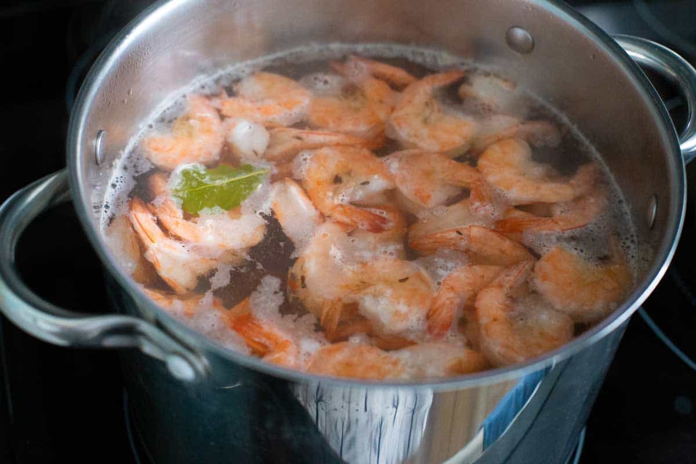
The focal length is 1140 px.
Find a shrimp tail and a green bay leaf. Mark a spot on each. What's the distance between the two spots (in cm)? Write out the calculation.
Shrimp tail: at (359, 218), depth ≈ 48.9 cm
Green bay leaf: at (216, 185), depth ≈ 50.2 cm
Difference in the image plane ≈ 6.4 cm
Depth difference = 50.2 - 48.9 = 1.3 cm
Straight-line distance = sqrt(difference in the image plane^2 + depth difference^2) = sqrt(6.4^2 + 1.3^2) = 6.5 cm
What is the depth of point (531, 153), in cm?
53.3
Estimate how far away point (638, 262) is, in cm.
49.3
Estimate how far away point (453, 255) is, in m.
0.484
